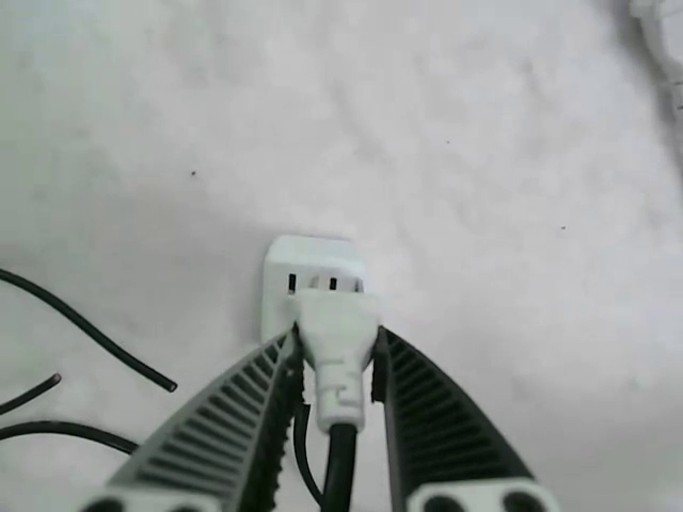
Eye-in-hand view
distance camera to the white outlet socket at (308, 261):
14 centimeters
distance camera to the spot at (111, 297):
16 centimeters
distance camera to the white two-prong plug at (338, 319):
12 centimeters
